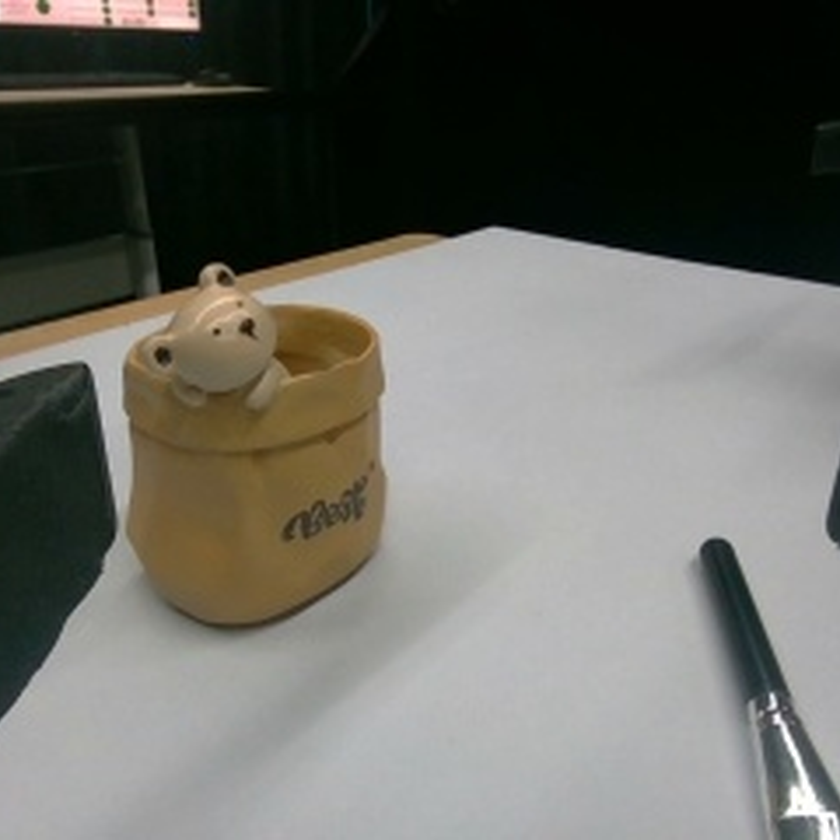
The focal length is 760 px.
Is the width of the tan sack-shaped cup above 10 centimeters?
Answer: No.
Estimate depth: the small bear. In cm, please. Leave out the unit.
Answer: 18.6
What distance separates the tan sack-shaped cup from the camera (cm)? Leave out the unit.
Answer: 19.9
